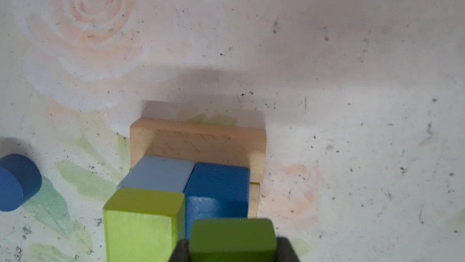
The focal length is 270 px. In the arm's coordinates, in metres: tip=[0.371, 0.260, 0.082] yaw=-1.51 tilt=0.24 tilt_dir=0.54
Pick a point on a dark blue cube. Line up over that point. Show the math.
Dark blue cube: pixel (217, 185)
Where the gripper would land: (229, 255)
Offset right in the picture: about -0.010 m
Offset up in the picture: about 0.005 m
Picture right, in the arm's axes = (cos(yaw), sin(yaw)) = (cos(-1.51), sin(-1.51)) = (0.061, -0.998)
Picture up, in the arm's axes = (-sin(yaw), cos(yaw)) = (0.998, 0.061)
Move = offset right * picture right + offset up * picture up = -0.010 * (0.061, -0.998) + 0.005 * (0.998, 0.061) = (0.004, 0.010) m
Target = tip + move = (0.371, 0.260) + (0.004, 0.010) = (0.375, 0.270) m
Distance to move = sqrt(0.004^2 + 0.010^2) = 0.011 m
Lined up to begin with (within 0.02 m)? 0.011 < 0.02, so yes
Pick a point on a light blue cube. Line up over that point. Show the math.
Light blue cube: pixel (162, 174)
Where the gripper would land: (229, 255)
Offset right in the picture: about -0.038 m
Offset up in the picture: about 0.007 m
Picture right, in the arm's axes = (cos(yaw), sin(yaw)) = (cos(-1.51), sin(-1.51)) = (0.061, -0.998)
Picture up, in the arm's axes = (-sin(yaw), cos(yaw)) = (0.998, 0.061)
Move = offset right * picture right + offset up * picture up = -0.038 * (0.061, -0.998) + 0.007 * (0.998, 0.061) = (0.005, 0.038) m
Target = tip + move = (0.371, 0.260) + (0.005, 0.038) = (0.376, 0.298) m
Distance to move = sqrt(0.005^2 + 0.038^2) = 0.038 m
Lined up to begin with (within 0.02 m)? 0.038 >= 0.02, so no
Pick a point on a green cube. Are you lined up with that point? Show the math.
Green cube: pixel (144, 215)
Where the gripper would land: (229, 255)
Offset right in the picture: about -0.035 m
Offset up in the picture: about 0.006 m
Picture right, in the arm's axes = (cos(yaw), sin(yaw)) = (cos(-1.51), sin(-1.51)) = (0.061, -0.998)
Picture up, in the arm's axes = (-sin(yaw), cos(yaw)) = (0.998, 0.061)
Move = offset right * picture right + offset up * picture up = -0.035 * (0.061, -0.998) + 0.006 * (0.998, 0.061) = (0.004, 0.035) m
Target = tip + move = (0.371, 0.260) + (0.004, 0.035) = (0.375, 0.295) m
Distance to move = sqrt(0.004^2 + 0.035^2) = 0.035 m
Lined up (within 0.02 m)? 0.035 >= 0.02, so no
